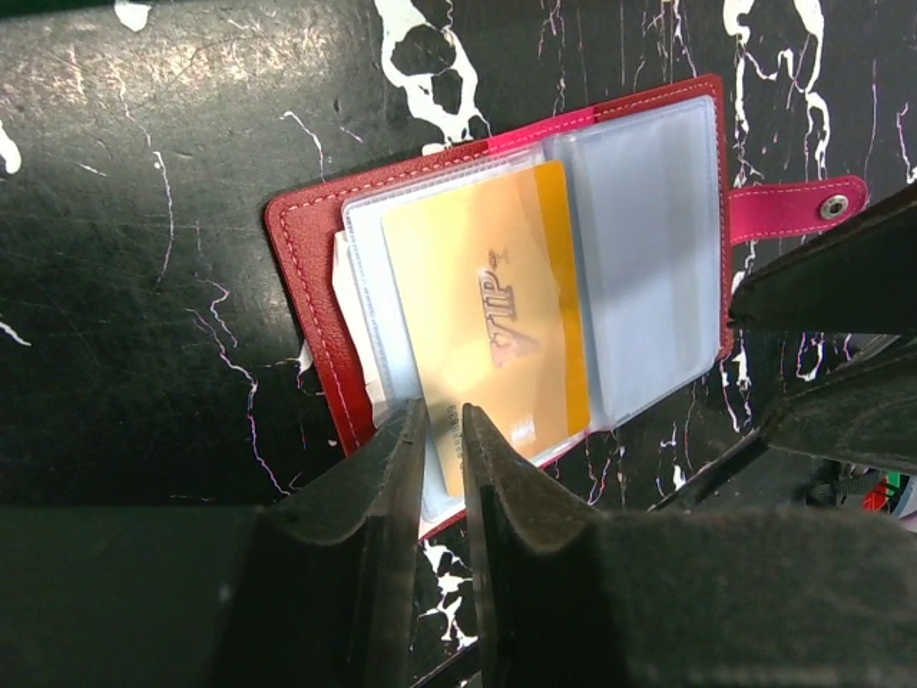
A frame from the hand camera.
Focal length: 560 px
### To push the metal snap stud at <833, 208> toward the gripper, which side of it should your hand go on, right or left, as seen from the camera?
Right.

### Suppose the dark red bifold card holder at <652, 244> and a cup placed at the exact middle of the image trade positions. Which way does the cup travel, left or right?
Right.

